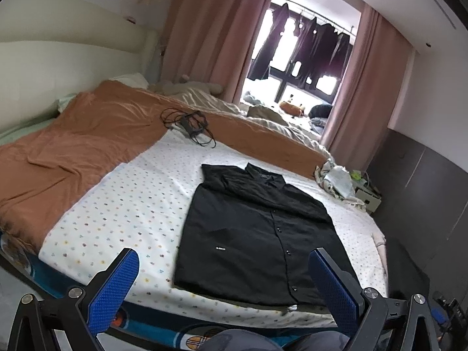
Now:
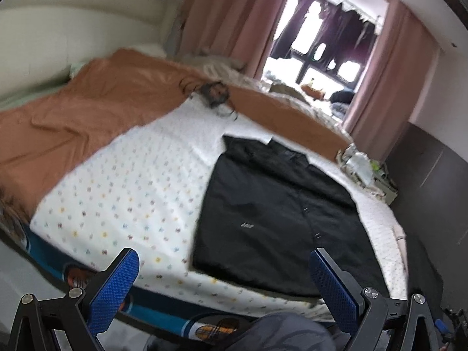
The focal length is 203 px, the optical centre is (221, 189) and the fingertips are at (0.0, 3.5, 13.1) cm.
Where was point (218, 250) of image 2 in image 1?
[194, 270]
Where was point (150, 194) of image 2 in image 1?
[137, 226]
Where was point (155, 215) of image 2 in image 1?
[142, 244]
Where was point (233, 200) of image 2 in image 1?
[208, 227]
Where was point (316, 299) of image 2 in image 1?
[285, 307]
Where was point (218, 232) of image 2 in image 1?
[194, 256]
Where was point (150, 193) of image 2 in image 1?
[137, 225]
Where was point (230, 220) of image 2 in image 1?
[205, 245]
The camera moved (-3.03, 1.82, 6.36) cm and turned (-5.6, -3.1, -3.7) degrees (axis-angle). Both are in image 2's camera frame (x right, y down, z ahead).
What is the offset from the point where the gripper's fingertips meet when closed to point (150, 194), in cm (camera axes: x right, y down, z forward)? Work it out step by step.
Same point in image 1: (137, 226)
Lens distortion: small
Without the rotation = (137, 226) rotated by (5.6, 3.1, 3.7) degrees = (149, 200)
Shift in y = 200 − 194 = 6 px, too small to triangulate
Estimated depth ≈ 33.4 cm
Right of the camera ≈ -12.2 cm
Down from the camera ≈ 0.8 cm
Offset = (right, down, depth) − fingertips = (-12.2, 0.8, 33.4) − (0.0, 3.5, 13.1) = (-12.2, -2.7, 20.3) cm
Between the fingers? no
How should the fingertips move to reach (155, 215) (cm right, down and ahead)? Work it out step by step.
Same point in image 1: (142, 244)
Lens distortion: small
Without the rotation = (142, 244) rotated by (5.6, 3.1, 3.7) degrees = (153, 218)
Shift in y = 218 − 215 = 3 px, too small to triangulate
Estimated depth ≈ 30.1 cm
Right of the camera ≈ -10.4 cm
Down from the camera ≈ 4.0 cm
Offset = (right, down, depth) − fingertips = (-10.4, 4.0, 30.1) − (0.0, 3.5, 13.1) = (-10.4, 0.5, 17.0) cm
Between the fingers? no
